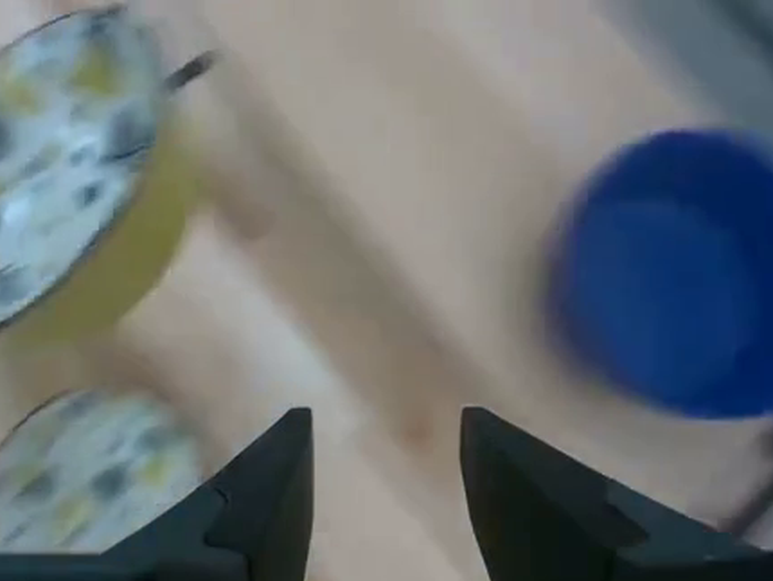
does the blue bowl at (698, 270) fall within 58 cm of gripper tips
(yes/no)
yes

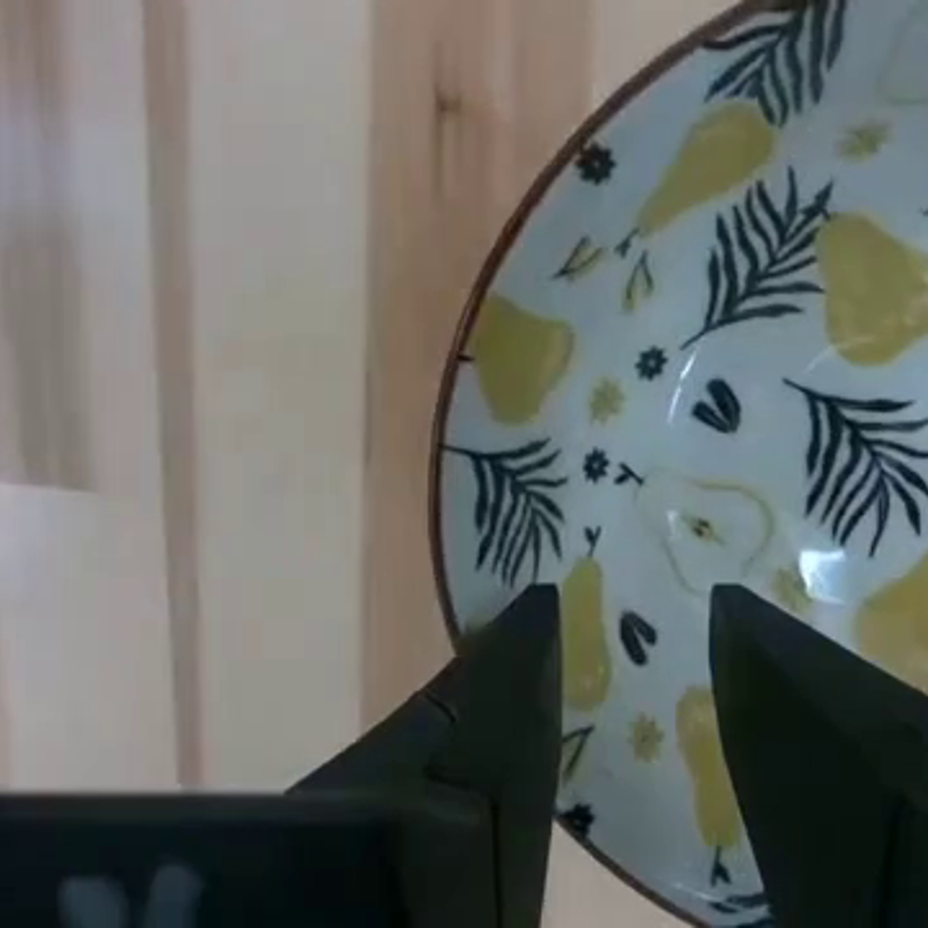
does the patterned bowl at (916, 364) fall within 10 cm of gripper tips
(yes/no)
yes

